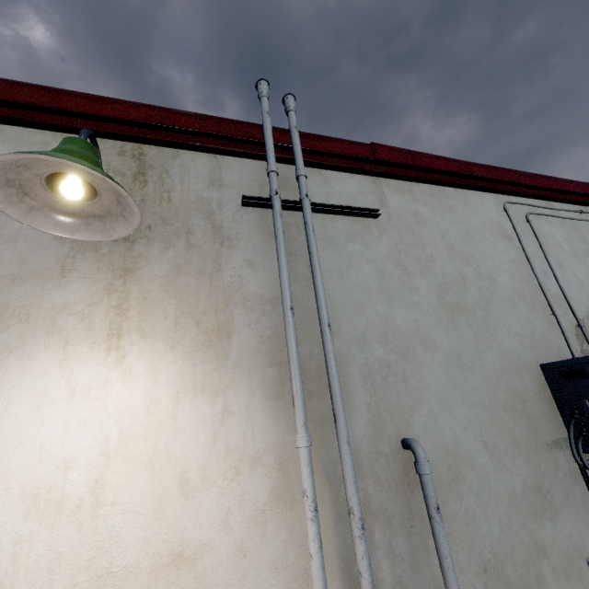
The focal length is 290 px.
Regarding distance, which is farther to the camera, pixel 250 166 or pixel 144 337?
pixel 250 166

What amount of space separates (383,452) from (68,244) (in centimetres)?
193

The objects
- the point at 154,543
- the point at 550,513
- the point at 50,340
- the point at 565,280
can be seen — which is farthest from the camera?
the point at 565,280

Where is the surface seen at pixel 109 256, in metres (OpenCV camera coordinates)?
(-0.96, -0.20, 1.53)

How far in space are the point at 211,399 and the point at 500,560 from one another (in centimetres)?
166

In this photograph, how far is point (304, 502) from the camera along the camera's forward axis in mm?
1249

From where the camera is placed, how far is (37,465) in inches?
44.8

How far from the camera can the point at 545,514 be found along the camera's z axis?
5.40 feet

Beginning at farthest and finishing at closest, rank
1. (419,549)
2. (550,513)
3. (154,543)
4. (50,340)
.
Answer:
(550,513)
(419,549)
(50,340)
(154,543)

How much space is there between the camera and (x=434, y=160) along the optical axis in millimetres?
2537

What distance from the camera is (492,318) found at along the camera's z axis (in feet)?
6.96

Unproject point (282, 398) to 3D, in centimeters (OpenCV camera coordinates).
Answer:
(-6, 52, 149)

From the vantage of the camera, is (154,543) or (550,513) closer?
(154,543)

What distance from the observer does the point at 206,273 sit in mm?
1641

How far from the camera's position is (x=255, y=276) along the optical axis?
67.7 inches

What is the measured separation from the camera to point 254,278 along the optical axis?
1.71 metres

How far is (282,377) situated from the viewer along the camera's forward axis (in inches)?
60.4

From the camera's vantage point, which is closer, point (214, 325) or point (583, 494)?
point (214, 325)

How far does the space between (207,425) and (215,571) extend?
536mm

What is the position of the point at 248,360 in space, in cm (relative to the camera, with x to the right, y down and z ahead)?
(-24, 34, 152)

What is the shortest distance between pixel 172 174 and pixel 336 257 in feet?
3.79

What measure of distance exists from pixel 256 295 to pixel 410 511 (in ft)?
4.41

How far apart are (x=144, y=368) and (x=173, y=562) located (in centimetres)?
77
